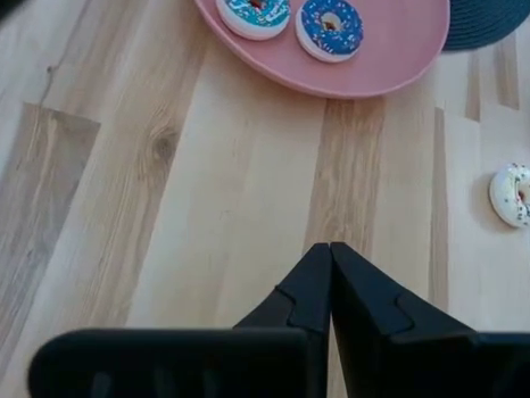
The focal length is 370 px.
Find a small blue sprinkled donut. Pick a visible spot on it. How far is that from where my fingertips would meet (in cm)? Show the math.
Where the fingertips would meet: at (332, 261), depth ≈ 11.0 cm
Small blue sprinkled donut: at (330, 27), depth ≈ 25.4 cm
Ahead = object depth - fingertip depth = 25.4 - 11.0 = 14.4 cm
Right of the fingertips ≈ 1.2 cm
Down from the fingertips ≈ -13.6 cm
Distance = sqrt(ahead^2 + right^2 + down^2) = sqrt(14.4^2 + 1.2^2 + (-13.6)^2) = 19.8 cm
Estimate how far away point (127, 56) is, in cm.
22.6
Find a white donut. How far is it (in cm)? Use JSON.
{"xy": [521, 198], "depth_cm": 28.1}
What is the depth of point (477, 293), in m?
0.256
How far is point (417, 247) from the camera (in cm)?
25.2
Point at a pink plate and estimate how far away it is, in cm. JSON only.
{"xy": [405, 13], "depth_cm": 29.0}
